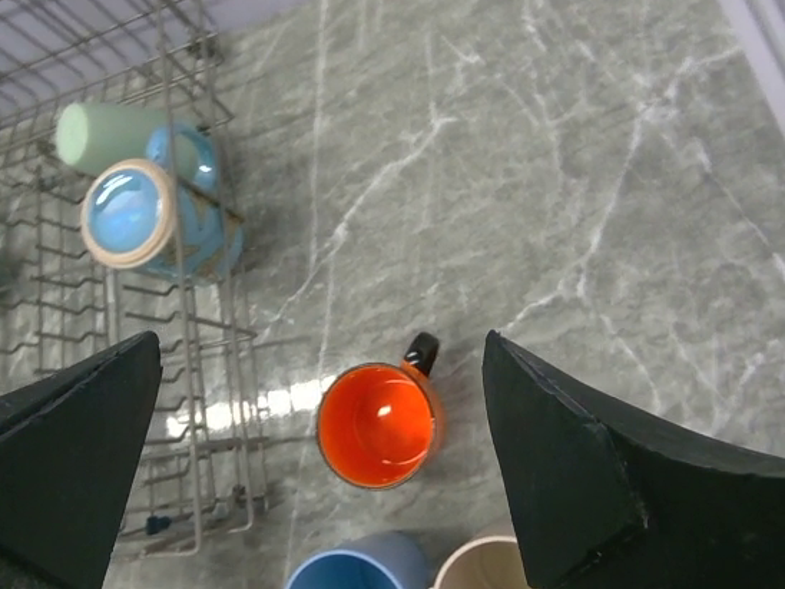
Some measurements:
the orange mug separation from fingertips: 34.5 cm.
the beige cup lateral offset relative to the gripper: Right by 11.4 cm.
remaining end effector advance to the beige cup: 1.4 cm.
